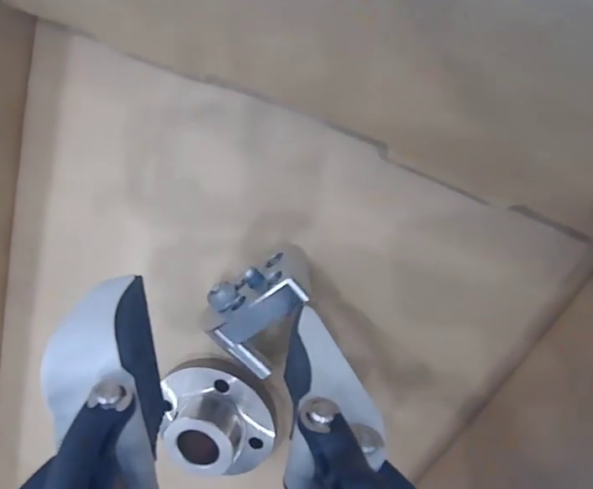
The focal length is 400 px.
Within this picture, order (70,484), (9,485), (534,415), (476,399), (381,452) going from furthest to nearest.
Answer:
1. (9,485)
2. (476,399)
3. (534,415)
4. (381,452)
5. (70,484)

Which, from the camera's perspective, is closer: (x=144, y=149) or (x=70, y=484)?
(x=70, y=484)

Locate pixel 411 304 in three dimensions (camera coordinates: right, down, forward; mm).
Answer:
(38, 20, 145)

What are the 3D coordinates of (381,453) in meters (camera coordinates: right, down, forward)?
(0.019, 0.046, 0.089)

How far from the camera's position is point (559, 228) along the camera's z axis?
0.448 feet

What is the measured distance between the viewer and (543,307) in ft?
0.46

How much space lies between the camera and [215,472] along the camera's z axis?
0.15 meters

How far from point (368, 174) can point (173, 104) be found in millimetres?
66

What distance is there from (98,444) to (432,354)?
115 millimetres

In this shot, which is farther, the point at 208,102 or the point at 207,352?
the point at 207,352

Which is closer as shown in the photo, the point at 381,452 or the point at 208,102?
the point at 381,452

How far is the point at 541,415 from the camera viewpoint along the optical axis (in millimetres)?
127

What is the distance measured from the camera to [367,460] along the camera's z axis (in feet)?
0.27

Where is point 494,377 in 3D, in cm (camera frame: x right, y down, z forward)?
(6.6, 4.5, 14.7)

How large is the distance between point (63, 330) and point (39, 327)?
0.288 feet

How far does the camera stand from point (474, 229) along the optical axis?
13.8cm

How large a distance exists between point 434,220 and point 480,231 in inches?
0.53

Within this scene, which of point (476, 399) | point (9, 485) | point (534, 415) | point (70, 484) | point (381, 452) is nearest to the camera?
point (70, 484)

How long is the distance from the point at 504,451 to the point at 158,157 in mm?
148

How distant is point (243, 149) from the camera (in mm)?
138

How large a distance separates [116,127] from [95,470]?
115mm

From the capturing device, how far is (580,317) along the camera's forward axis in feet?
0.44

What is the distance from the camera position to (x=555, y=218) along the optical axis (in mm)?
134
